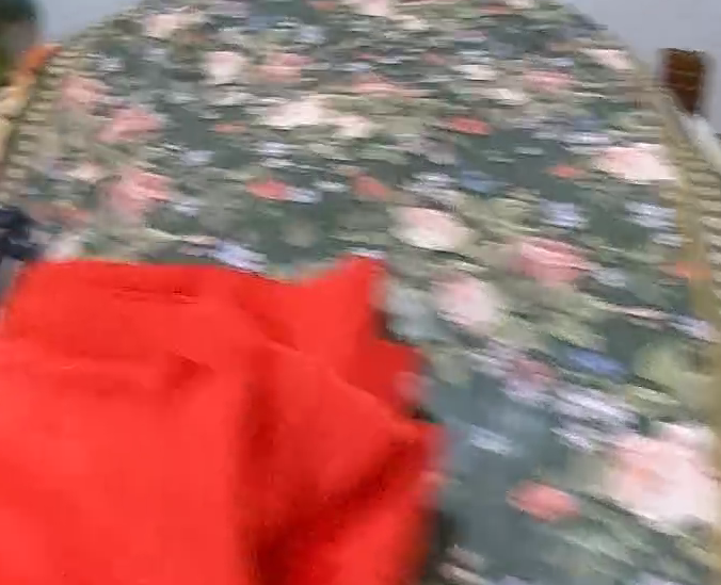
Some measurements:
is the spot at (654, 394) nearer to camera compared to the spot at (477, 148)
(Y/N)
Y
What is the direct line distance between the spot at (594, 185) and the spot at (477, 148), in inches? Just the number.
3.7
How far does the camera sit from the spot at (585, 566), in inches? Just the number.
9.3
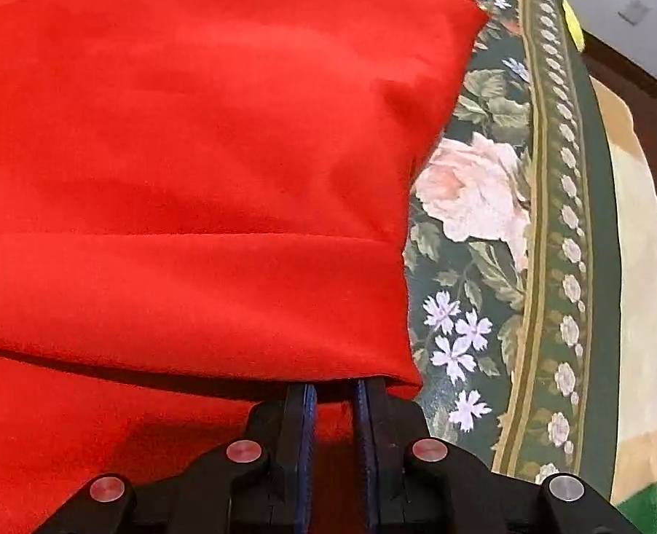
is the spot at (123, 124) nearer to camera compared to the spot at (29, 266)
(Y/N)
N
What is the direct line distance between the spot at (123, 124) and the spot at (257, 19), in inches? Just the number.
2.8
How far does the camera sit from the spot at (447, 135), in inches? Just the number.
7.0
